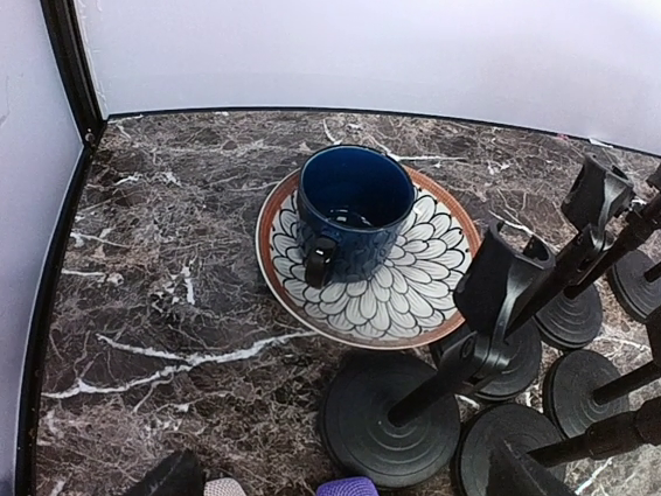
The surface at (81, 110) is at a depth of 17 inches.
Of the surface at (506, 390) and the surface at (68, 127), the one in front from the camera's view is the surface at (506, 390).
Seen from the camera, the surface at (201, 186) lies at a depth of 16 inches.
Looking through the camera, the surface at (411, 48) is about 18 inches away.
